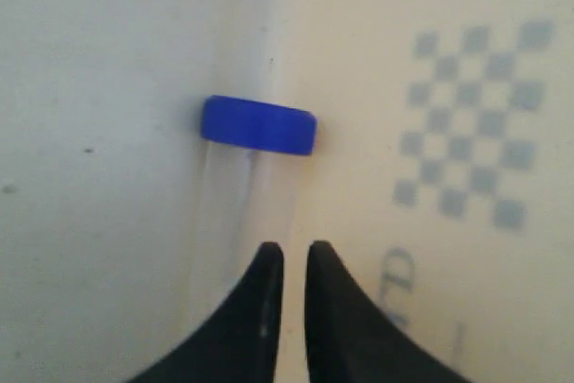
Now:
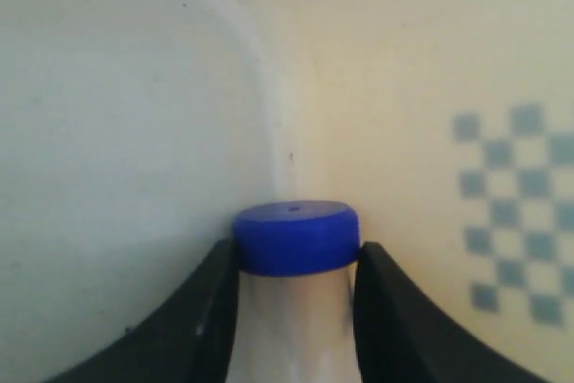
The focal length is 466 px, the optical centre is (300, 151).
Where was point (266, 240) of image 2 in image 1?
moved
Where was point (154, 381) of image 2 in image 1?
on the gripper
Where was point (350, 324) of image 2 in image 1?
on the gripper
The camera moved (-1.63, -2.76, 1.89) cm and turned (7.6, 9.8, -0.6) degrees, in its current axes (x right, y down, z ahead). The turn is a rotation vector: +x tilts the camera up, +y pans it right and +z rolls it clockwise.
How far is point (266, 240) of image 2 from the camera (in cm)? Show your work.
Match in image 1: it moved, so can't triangulate
Depth ≈ 10.6 cm
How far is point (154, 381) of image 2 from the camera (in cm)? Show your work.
Match in image 1: it moves with the camera, so can't triangulate
Depth ≈ 6.4 cm
